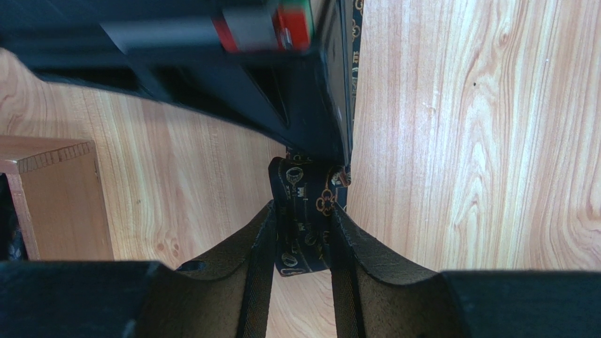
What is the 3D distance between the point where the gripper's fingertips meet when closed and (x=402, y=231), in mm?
74

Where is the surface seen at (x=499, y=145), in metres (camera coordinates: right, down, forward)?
(0.107, -0.015, 0.167)

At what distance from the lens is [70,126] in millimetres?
184

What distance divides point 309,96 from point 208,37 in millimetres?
44

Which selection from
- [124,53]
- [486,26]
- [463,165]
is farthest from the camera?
[463,165]

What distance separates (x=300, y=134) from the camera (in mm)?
125

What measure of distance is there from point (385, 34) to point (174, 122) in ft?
0.418

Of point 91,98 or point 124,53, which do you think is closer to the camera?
point 124,53

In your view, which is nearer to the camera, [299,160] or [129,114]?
[299,160]

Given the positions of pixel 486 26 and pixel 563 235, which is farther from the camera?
pixel 563 235

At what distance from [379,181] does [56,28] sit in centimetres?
15.4

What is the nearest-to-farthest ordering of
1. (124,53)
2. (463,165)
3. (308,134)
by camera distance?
(124,53)
(308,134)
(463,165)

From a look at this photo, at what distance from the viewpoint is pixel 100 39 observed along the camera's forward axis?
7.6cm

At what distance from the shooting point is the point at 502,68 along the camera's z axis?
0.510ft

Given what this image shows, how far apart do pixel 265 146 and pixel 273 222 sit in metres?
0.065

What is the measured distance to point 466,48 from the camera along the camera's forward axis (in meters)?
0.154

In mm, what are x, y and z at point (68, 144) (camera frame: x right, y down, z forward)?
(-134, -16, 172)

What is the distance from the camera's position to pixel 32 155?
0.486 ft

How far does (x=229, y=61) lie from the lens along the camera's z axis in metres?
0.073

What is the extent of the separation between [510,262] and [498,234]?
0.073 feet

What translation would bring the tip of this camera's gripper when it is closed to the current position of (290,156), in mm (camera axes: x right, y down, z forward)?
(-6, -27, 1)

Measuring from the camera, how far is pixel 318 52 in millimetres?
71

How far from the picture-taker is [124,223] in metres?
0.201

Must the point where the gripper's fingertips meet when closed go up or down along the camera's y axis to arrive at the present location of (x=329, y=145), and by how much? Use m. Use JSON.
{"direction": "up", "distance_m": 0.030}

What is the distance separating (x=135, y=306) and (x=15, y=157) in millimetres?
166

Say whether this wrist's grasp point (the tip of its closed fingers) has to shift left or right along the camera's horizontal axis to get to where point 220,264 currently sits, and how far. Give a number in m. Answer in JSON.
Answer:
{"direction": "left", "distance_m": 0.020}

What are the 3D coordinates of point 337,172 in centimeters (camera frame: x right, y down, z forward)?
(1.5, 0.0, 13.9)
